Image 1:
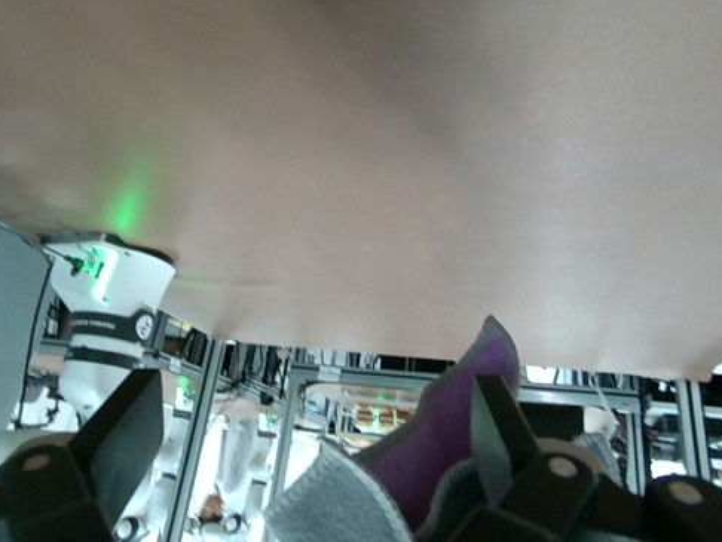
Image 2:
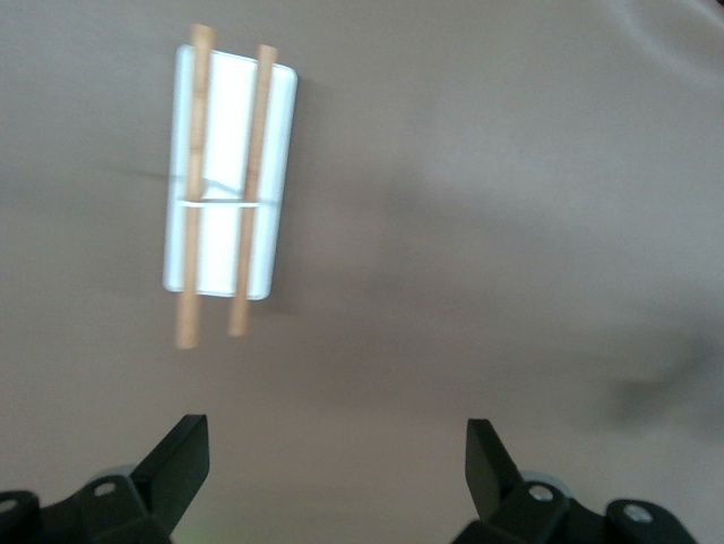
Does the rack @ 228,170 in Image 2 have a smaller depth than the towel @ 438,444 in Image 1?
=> no
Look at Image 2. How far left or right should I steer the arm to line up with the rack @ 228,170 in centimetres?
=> left by 12.8 centimeters
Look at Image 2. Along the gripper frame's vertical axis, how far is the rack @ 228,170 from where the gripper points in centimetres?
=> up by 14.4 centimeters
